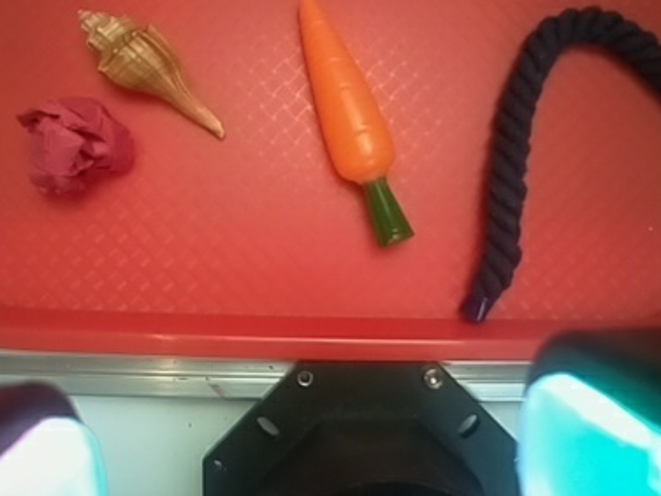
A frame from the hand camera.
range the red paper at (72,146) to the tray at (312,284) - 127 millimetres.
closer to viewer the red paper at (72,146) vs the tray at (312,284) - The red paper.
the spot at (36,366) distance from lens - 284 millimetres.
